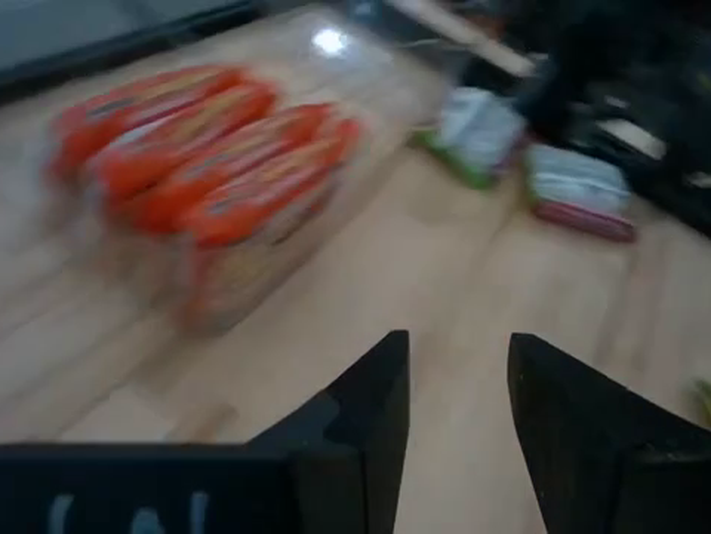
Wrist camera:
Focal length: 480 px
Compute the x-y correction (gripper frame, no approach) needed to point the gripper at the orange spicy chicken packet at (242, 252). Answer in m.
Move the gripper 0.112 meters to the left and 0.027 meters down.

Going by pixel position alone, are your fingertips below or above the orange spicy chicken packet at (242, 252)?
The fingertips appear below the orange spicy chicken packet at (242, 252) in the frame.

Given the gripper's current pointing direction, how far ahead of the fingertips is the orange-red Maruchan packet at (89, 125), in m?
That'd be 0.178 meters.

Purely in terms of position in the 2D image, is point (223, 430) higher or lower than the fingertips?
Point (223, 430) is lower in the 2D image.

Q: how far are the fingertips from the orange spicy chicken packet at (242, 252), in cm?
19.8 centimeters in a straight line.

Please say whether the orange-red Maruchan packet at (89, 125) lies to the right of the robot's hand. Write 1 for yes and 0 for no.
0

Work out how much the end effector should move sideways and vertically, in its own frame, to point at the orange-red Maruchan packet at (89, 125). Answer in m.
To line the gripper up with the orange-red Maruchan packet at (89, 125) in its own frame, it should move 0.195 meters to the left and 0.042 meters up.

